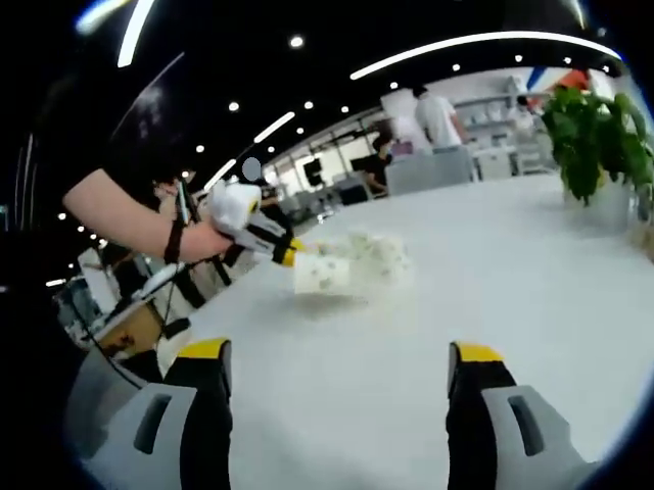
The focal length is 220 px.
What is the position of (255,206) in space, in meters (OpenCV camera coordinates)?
(-0.131, -0.067, 0.323)

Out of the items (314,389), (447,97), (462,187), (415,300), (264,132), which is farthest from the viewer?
(264,132)

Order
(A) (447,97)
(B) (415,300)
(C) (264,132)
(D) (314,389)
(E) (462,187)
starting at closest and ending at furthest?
(D) (314,389)
(B) (415,300)
(E) (462,187)
(A) (447,97)
(C) (264,132)

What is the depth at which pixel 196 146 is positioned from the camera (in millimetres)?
3451

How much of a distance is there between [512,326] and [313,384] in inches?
9.73

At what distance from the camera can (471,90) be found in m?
3.031

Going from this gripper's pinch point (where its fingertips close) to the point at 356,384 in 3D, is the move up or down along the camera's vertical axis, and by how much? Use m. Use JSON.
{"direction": "down", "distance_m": 0.095}

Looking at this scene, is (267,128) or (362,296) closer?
(362,296)

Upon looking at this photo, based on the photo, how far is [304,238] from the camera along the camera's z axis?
3.047 feet

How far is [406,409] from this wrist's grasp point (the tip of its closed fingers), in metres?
0.113

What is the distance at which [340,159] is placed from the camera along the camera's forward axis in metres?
5.692

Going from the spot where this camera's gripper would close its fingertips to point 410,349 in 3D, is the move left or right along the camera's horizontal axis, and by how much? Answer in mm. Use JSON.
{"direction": "right", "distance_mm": 73}

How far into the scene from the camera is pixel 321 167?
459.6 cm

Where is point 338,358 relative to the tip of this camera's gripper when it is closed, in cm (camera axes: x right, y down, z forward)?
(-1.1, 8.5, 12.4)

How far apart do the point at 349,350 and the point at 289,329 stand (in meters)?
0.131

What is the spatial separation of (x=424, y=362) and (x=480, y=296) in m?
0.130

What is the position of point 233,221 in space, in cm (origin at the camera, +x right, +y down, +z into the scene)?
(-15.6, -4.1, 29.5)

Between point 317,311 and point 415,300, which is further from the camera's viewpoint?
point 317,311

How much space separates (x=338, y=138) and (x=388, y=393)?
6.259m

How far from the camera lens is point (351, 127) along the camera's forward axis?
210.42 inches

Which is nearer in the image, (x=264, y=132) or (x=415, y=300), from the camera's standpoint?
(x=415, y=300)

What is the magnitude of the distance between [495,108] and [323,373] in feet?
17.091

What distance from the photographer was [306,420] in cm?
17.4

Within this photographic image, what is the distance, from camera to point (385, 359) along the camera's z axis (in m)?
0.225

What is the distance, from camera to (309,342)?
30.0cm

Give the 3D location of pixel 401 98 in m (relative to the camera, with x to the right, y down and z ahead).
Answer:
(1.469, -3.522, 4.046)

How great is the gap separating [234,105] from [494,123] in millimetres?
4851
